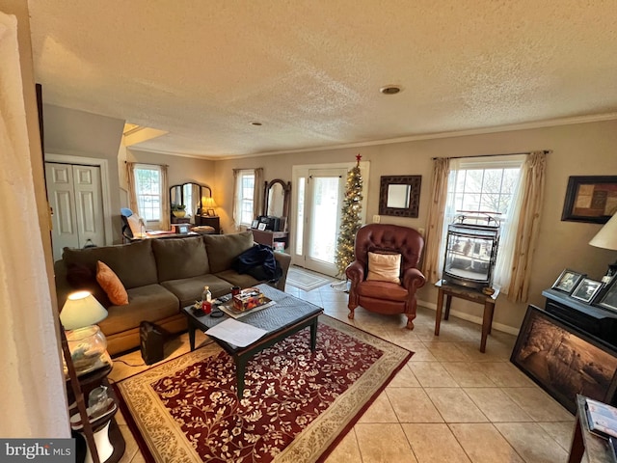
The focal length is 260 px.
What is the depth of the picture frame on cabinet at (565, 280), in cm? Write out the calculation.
Endpoints: (550, 288), (584, 275)
Real span ≈ 32.4 cm
Span in the image = √((584 - 550)² + (288 - 275)²) = 36 px
Distance from the camera = focal length × real span / span in the image = 260 × 32.4 / 36 = 234.0 cm
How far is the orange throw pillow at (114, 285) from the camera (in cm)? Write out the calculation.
Endpoints: (97, 261), (126, 304)
Real span ≈ 44.8 cm
Span in the image = √((126 - 97)² + (304 - 261)²) = 52 px
Distance from the camera = focal length × real span / span in the image = 260 × 44.8 / 52 = 224.0 cm
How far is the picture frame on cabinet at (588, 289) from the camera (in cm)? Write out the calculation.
Endpoints: (594, 280), (579, 301)
Real span ≈ 21.1 cm
Span in the image = √((594 - 579)² + (301 - 280)²) = 26 px
Distance from the camera = focal length × real span / span in the image = 260 × 21.1 / 26 = 211.0 cm
